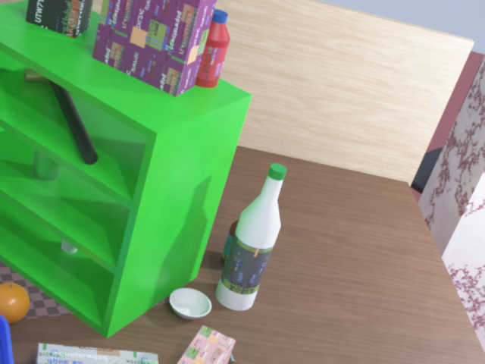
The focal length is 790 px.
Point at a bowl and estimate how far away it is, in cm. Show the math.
Position in the image: (189, 303)
Endpoints: (170, 303), (211, 303)
Apparent span = 211 - 170 = 41 px
Real span ≈ 7.5 cm
Depth = focal length × real span / apparent span = 790 × 7.5 / 41 = 144.5 cm
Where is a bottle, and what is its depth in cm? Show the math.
Position in the image: (251, 246)
Endpoints: (235, 230), (273, 243)
Apparent span = √((273 - 235)² + (243 - 230)²) = 40 px
Real span ≈ 7.4 cm
Depth = focal length × real span / apparent span = 790 × 7.4 / 40 = 146.2 cm
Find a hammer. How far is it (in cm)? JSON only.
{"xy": [69, 116], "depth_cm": 136.5}
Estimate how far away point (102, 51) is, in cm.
131.2
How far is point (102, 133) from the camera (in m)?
1.389
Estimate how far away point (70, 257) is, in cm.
149.7
